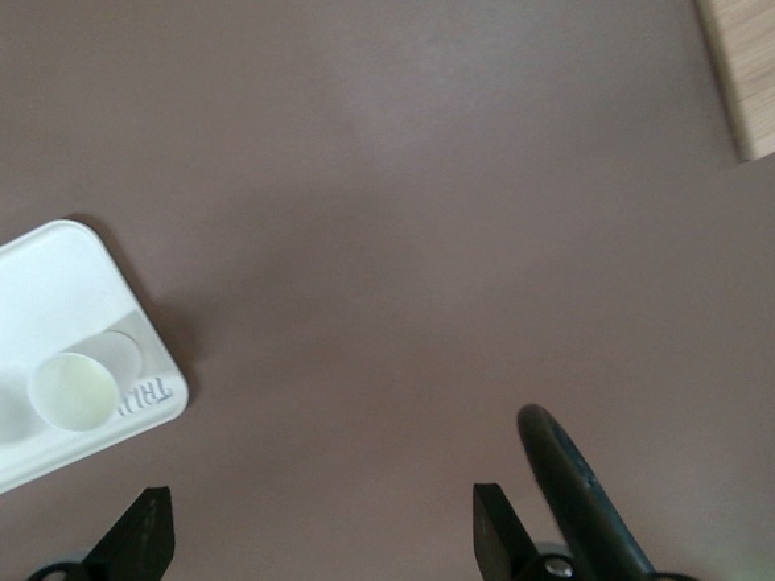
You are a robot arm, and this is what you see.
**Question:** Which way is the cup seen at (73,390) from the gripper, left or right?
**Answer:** Left, no doubt.

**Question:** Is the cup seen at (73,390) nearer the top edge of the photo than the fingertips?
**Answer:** Yes.

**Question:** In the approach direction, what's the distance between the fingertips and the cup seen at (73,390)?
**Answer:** About 275 mm along the axis.

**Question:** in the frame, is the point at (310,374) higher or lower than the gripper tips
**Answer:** In the frame, the point at (310,374) appears higher than the gripper tips.

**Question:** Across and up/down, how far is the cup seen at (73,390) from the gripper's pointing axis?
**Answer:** Go 231 mm left and 45 mm down.

